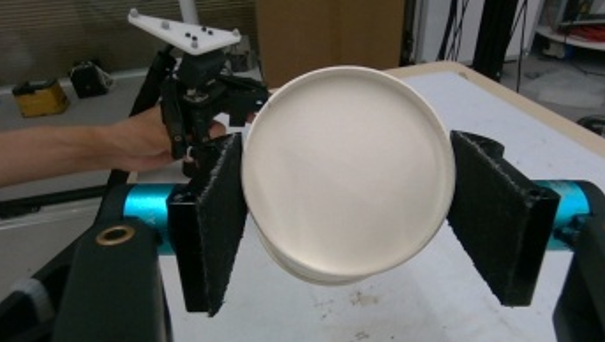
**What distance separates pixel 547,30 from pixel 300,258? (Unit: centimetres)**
Just about 302.8 cm.

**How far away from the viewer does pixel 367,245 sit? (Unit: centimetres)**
9.9 cm from the camera.

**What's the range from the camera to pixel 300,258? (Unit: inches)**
3.9 in, roughly.

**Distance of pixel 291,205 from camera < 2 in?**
nope

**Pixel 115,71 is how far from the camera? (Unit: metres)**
The camera is 2.102 m from pixel 115,71.

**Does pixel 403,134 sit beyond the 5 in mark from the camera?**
nope

